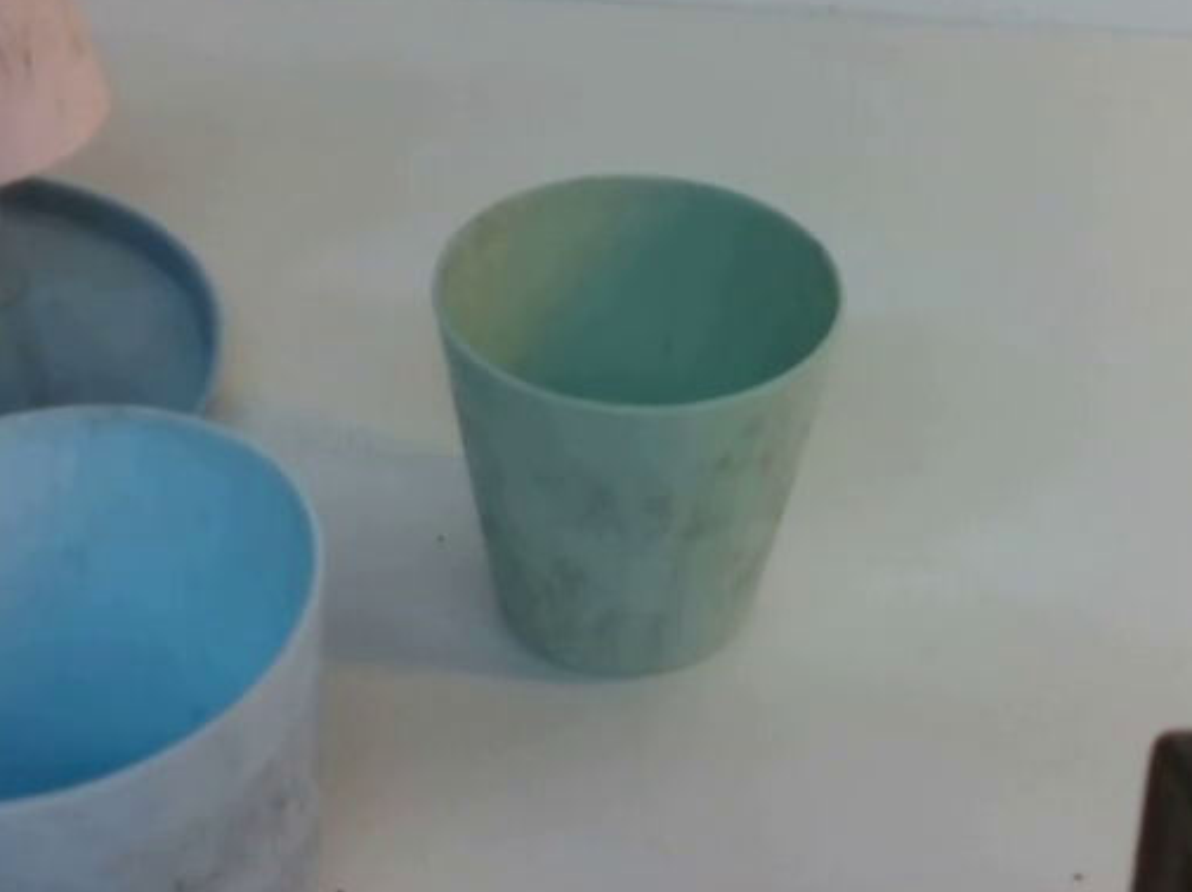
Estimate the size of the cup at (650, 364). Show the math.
True span ≈ 10.6 cm
Edge pixels: (613, 179), (710, 653)
Span in the image = √((710 − 613)² + (653 − 179)²) = 484 px
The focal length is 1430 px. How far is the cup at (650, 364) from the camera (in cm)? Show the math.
Distance from the camera = focal length × true span / span in the image = 1430 × 10.6 / 484 = 31.3 cm
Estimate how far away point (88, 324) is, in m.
0.396
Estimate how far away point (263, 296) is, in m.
0.413
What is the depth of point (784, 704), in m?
0.319
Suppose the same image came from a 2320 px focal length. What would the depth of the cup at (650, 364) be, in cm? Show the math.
Distance from the camera = focal length × true span / span in the image = 2320 × 10.6 / 484 = 50.8 cm
